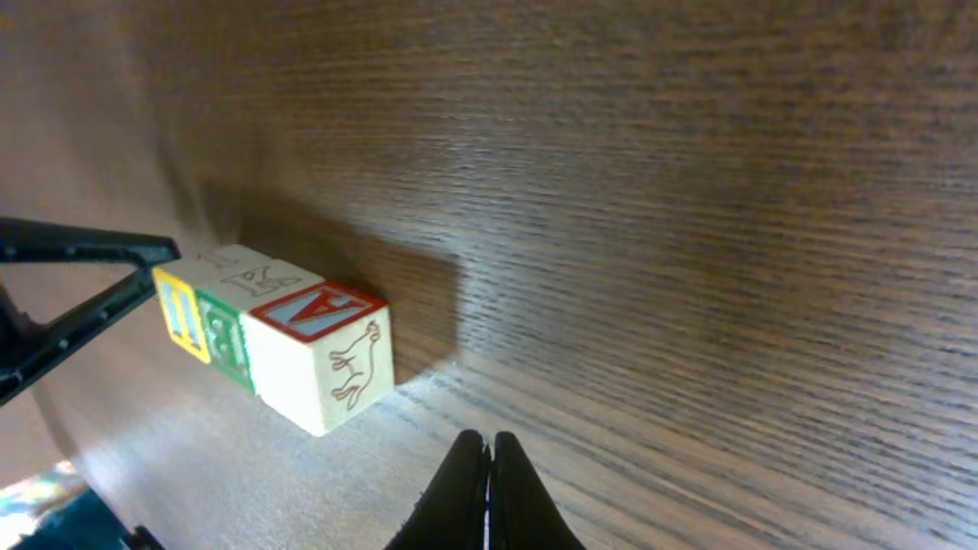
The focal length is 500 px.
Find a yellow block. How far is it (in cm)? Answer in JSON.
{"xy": [178, 297], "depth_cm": 16.8}
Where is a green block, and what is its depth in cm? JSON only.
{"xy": [222, 327], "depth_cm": 15.3}
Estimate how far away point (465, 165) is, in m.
0.116
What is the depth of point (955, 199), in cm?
6.7
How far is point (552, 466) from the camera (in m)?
0.129
